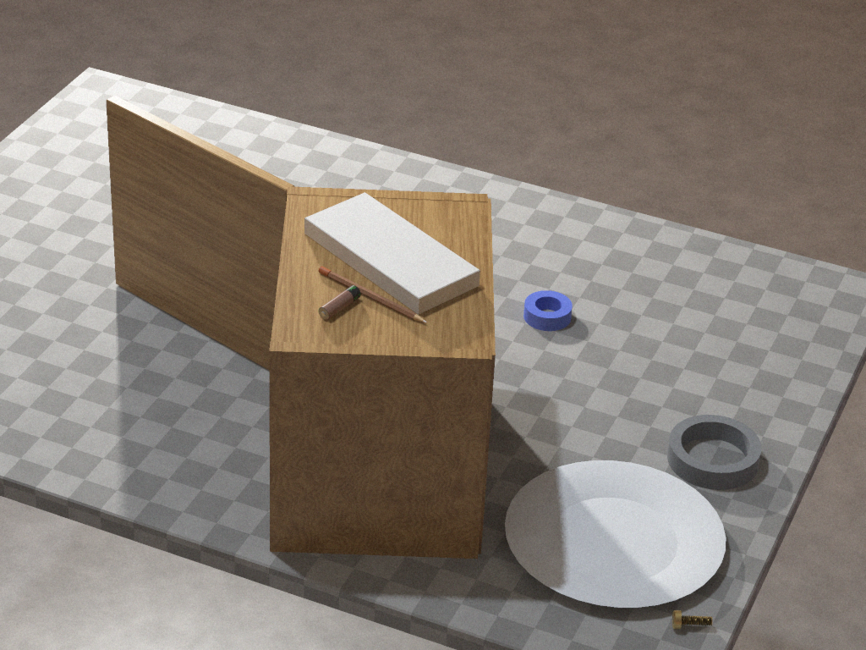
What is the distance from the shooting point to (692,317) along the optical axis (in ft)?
8.631

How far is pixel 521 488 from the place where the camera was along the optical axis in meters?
2.337

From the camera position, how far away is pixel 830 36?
501.9 centimetres

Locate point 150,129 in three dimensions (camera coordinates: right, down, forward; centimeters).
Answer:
(-31.7, -22.0, 245.3)

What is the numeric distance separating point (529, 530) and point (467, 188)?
684mm

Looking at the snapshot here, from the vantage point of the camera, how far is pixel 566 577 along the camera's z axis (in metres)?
2.233

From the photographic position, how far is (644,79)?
189.80 inches

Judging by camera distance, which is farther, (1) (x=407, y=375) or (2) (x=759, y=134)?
(2) (x=759, y=134)

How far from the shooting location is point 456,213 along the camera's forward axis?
7.613 ft

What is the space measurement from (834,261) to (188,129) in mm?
1745

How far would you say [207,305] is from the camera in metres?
2.531

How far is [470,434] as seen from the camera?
2169mm

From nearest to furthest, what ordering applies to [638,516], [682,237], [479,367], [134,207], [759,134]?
[479,367] → [638,516] → [134,207] → [682,237] → [759,134]

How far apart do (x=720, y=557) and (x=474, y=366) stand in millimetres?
357

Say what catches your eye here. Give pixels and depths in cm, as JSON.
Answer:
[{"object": "bolt", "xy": [689, 619], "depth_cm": 218.8}]

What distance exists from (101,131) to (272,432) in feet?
2.903

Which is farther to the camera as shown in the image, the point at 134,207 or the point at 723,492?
the point at 134,207

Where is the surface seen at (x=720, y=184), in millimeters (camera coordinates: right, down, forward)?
(592, -290, 4483)
